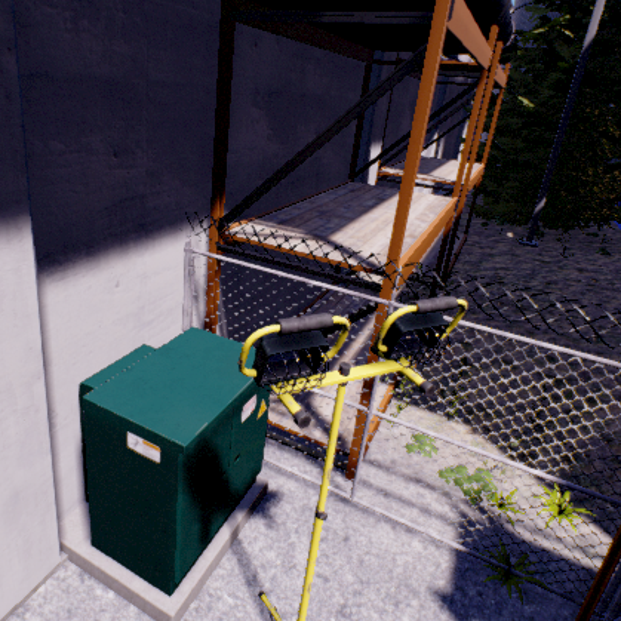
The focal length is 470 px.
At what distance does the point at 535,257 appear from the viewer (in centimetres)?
1368

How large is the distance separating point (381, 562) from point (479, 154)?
650 inches

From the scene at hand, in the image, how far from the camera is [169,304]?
14.7 feet

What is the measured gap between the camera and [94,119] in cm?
299

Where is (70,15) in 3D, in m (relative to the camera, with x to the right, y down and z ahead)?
(-1.47, -1.80, 2.60)

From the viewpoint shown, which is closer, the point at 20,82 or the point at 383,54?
the point at 20,82

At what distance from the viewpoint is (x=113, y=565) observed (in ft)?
12.1

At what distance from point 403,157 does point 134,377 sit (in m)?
11.0

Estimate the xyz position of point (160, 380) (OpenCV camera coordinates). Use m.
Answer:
(-1.13, 0.51, 3.49)

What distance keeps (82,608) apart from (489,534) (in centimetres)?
355

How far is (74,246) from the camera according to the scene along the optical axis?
10.4 ft

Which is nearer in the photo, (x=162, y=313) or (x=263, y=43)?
(x=162, y=313)

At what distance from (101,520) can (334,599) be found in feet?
6.24

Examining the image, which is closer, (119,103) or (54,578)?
(119,103)

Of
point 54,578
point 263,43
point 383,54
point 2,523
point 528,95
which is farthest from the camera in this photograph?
point 528,95

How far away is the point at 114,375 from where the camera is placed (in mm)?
3722

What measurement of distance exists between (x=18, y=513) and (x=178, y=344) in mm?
1609

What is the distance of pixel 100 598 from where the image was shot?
11.9 ft

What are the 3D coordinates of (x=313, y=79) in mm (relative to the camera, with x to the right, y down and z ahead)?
(19, -3095, 6092)

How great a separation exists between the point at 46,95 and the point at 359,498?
425cm

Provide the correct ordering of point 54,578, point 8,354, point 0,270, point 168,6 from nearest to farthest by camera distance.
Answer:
point 0,270 < point 8,354 < point 168,6 < point 54,578

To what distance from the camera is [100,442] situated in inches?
129

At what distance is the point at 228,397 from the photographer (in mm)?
3428
